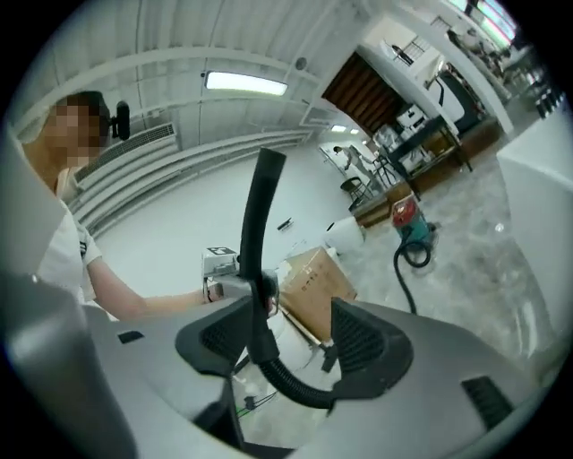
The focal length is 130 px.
> What's the depth of the point at (192, 189) in this frame in m?
~1.76 metres
> What depth does the camera see the point at (368, 254) at in m?
~1.69 metres
> how much deeper in the frame is the point at (338, 192) than the point at (295, 232)
(Unit: m)
~1.06 metres
